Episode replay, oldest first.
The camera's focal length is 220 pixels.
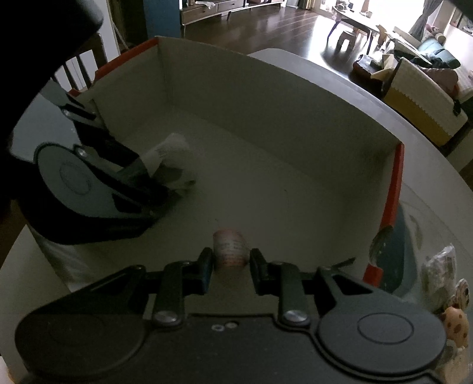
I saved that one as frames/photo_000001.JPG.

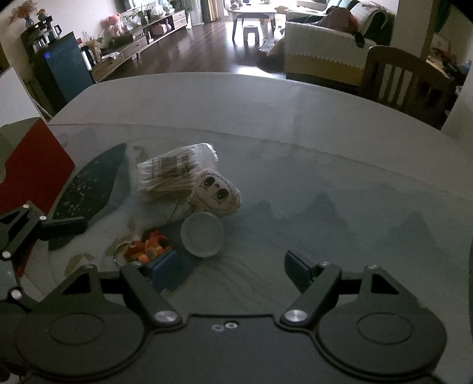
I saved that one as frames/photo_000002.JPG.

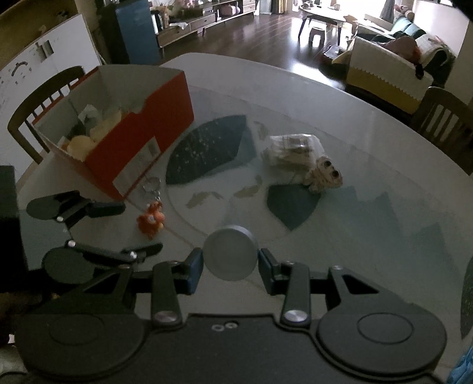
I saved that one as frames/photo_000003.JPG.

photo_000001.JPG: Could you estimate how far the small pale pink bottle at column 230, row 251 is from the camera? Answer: about 12.2 cm
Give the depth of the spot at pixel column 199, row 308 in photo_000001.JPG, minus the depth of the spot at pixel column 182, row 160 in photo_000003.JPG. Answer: -16.0 cm
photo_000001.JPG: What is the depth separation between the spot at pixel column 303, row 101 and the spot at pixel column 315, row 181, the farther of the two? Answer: about 5.8 cm
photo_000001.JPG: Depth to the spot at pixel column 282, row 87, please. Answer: about 18.5 cm
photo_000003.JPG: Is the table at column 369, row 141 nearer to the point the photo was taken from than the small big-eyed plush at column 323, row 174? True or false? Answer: false
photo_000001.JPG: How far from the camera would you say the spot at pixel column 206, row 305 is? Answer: about 18.1 cm
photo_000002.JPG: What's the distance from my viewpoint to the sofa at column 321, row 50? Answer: about 120.7 cm
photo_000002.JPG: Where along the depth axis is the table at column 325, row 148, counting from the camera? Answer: about 26.0 cm
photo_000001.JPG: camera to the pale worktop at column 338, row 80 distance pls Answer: about 35.7 cm
